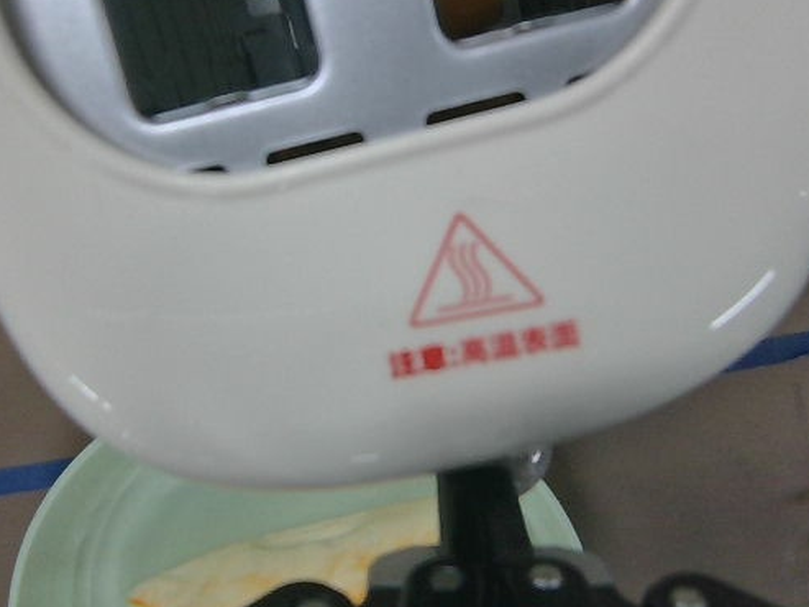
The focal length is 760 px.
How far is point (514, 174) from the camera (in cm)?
9.8
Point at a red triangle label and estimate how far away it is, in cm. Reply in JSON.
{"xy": [473, 281], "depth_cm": 10.0}
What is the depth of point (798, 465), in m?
0.27
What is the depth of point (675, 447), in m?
0.27
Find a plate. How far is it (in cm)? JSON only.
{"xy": [115, 522], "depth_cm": 26.2}
